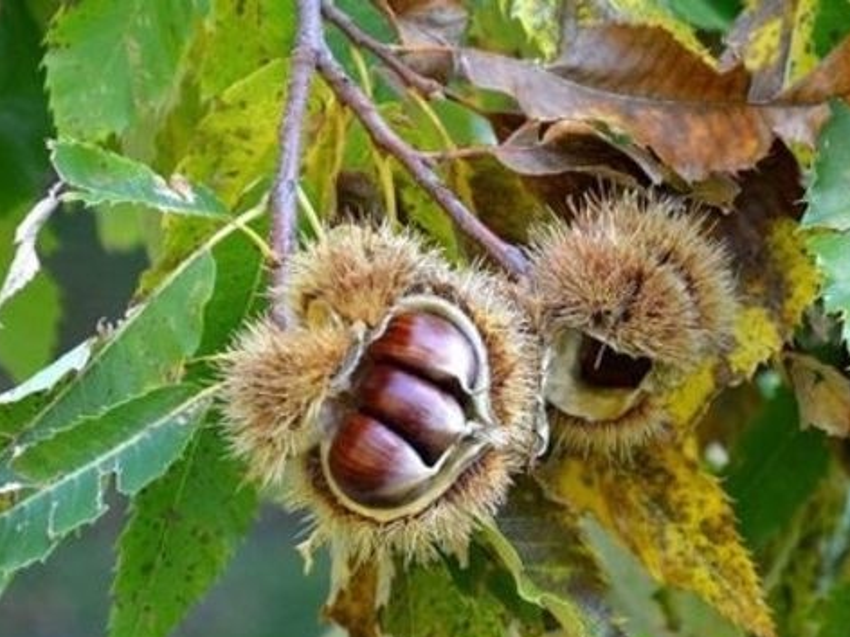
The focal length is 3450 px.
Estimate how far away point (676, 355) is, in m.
0.849
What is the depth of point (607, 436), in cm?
87.2
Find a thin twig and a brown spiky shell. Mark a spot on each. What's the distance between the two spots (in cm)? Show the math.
Thin twig: at (418, 166), depth: about 85.5 cm
Brown spiky shell: at (323, 369), depth: about 78.9 cm
Offset across the image: about 5.6 cm
Depth offset = 85.5 - 78.9 = 6.6 cm
Total distance = sqrt(offset across the image^2 + depth offset^2) = sqrt(5.6^2 + 6.6^2) = 8.7 cm
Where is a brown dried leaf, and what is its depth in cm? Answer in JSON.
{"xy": [694, 94], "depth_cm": 87.5}
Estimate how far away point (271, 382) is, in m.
0.795
